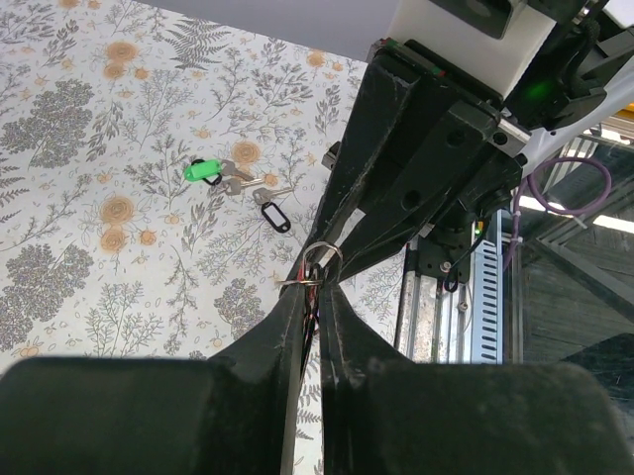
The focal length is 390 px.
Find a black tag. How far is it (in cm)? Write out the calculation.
Location: (271, 212)
Opposite edges: (265, 204), (287, 230)
Apparent size = √((287 − 265)² + (230 − 204)²) = 34 px
Actual size ≈ 4.6 cm
Distance = focal length × actual size ÷ apparent size = 390 × 4.6 ÷ 34 = 52.8 cm
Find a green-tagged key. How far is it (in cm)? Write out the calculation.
Location: (199, 170)
Opposite edges: (184, 175), (221, 164)
Apparent size = √((221 − 184)² + (175 − 164)²) = 39 px
Actual size ≈ 5.0 cm
Distance = focal length × actual size ÷ apparent size = 390 × 5.0 ÷ 39 = 50.0 cm
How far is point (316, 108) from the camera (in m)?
0.59
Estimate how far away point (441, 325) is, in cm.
47.1
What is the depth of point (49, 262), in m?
0.43
